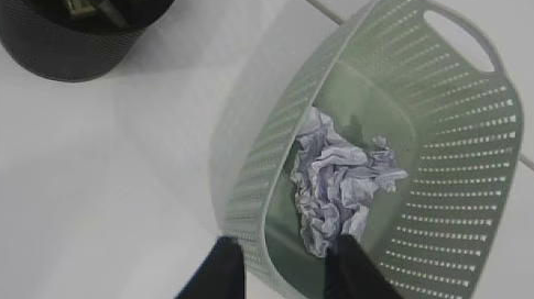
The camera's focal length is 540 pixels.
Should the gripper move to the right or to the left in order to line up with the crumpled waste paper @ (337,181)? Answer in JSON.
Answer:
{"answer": "right"}
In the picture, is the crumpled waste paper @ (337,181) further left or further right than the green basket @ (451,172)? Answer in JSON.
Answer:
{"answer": "left"}
